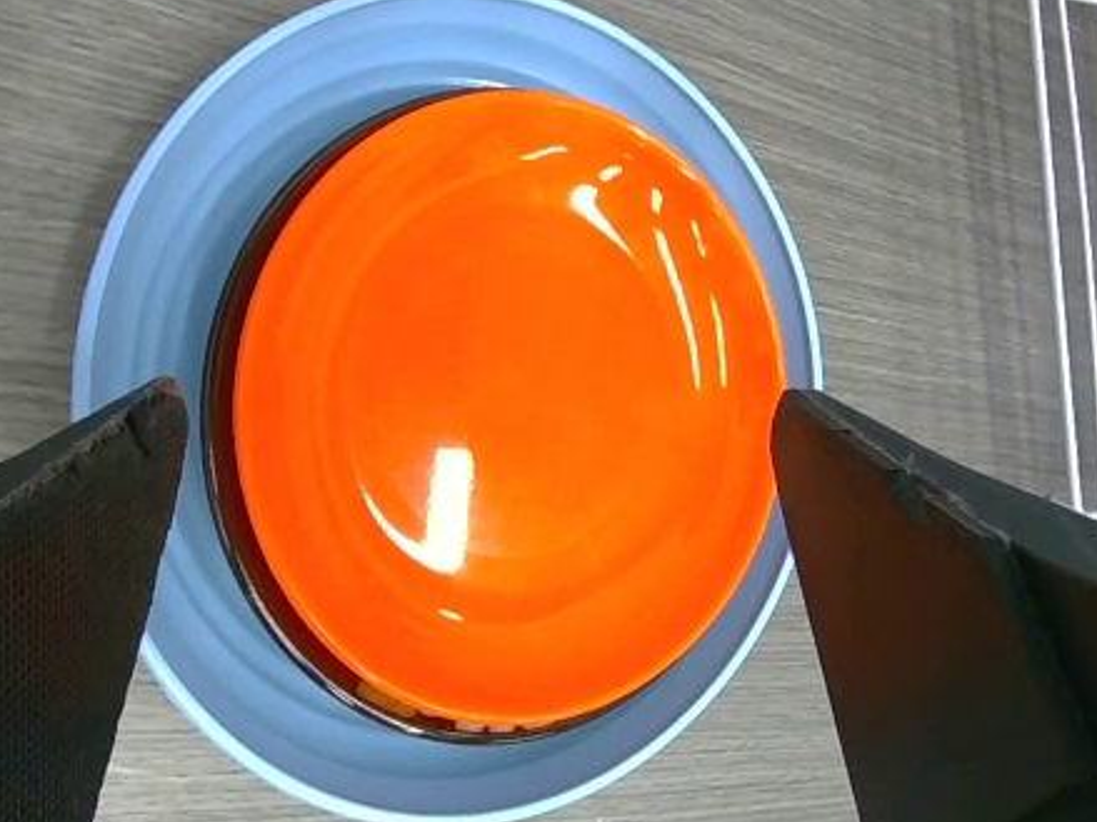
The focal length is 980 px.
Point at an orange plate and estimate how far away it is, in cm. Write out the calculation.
Location: (511, 378)
Opposite edges: (479, 720), (535, 93)
Size in the image = √((535 - 479)² + (720 - 93)²) = 629 px
Physical size ≈ 14.7 cm
Depth = focal length × physical size / size in the image = 980 × 14.7 / 629 = 22.9 cm
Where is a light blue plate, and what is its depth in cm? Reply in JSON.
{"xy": [376, 48], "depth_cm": 23.4}
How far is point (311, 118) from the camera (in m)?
0.230
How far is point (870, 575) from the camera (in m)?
0.113
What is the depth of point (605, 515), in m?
0.253
